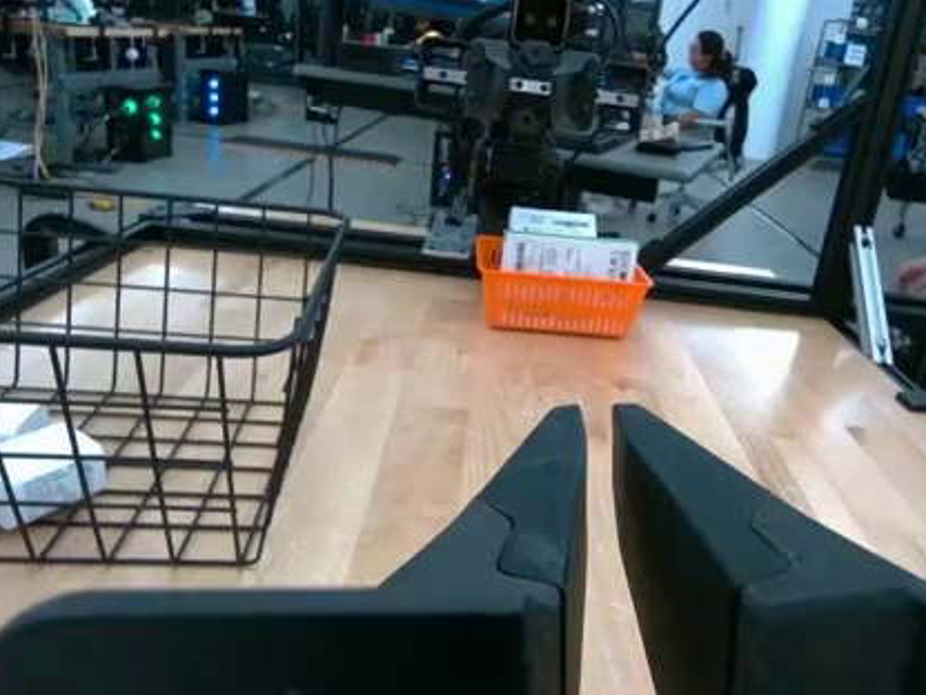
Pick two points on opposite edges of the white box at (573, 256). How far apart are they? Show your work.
Actual span ≈ 11.5 cm
Edge pixels: (504, 252), (635, 260)
Apparent span = √((635 - 504)² + (260 - 252)²) = 131 px
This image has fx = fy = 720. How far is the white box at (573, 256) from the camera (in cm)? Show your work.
Distance = focal length · actual span / apparent span = 720 · 11.5 / 131 = 63.2 cm
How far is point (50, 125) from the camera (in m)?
3.660
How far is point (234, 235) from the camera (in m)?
0.727
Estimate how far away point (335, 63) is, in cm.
136.8
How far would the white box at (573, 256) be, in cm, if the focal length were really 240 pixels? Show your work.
Distance = focal length · actual span / apparent span = 240 · 11.5 / 131 = 21.1 cm
